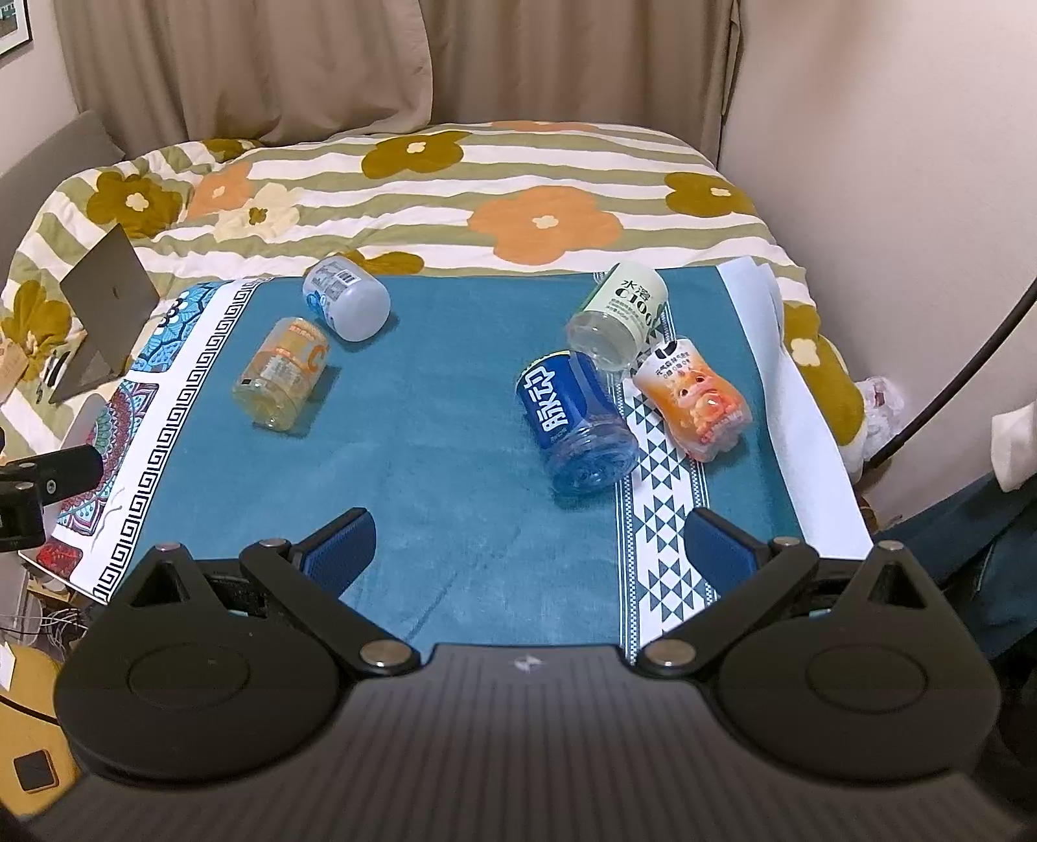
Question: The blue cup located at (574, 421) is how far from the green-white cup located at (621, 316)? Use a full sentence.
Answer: The actual distance between the green-white cup located at (621, 316) and the blue cup located at (574, 421) is close to 4 inches.

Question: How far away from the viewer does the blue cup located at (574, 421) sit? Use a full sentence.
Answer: By my estimate, the blue cup located at (574, 421) is 12 inches from the camera.

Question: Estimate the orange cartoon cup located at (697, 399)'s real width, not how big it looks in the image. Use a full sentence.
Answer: A gripper closing on the orange cartoon cup located at (697, 399) needs an opening of about 2 inches.

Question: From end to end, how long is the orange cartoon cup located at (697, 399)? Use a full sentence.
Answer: The maximum extent of the orange cartoon cup located at (697, 399) is roughly 4 inches.

